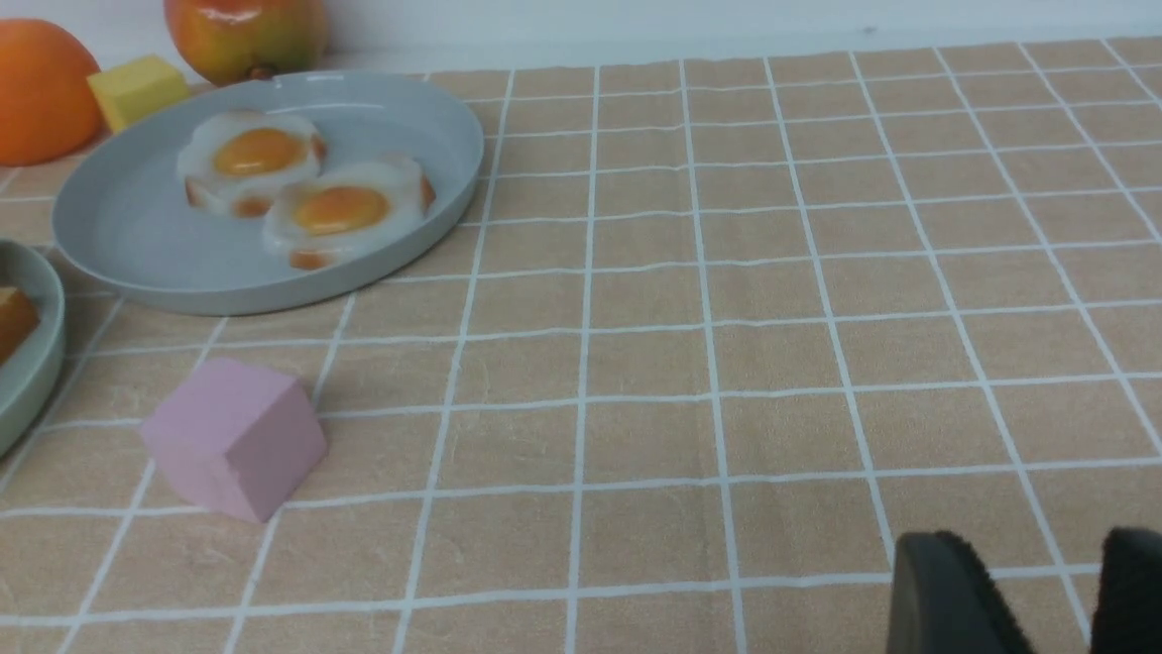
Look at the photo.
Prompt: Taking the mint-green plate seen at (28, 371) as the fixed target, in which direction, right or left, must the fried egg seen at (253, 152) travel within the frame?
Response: left

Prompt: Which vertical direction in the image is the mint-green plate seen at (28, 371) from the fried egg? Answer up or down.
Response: down

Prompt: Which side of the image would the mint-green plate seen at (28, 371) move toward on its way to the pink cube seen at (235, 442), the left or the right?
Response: right

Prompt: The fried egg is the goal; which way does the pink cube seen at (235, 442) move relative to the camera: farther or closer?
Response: farther

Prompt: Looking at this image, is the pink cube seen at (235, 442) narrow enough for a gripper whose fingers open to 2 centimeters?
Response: No

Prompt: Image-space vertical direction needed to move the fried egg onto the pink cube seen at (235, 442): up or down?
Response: down

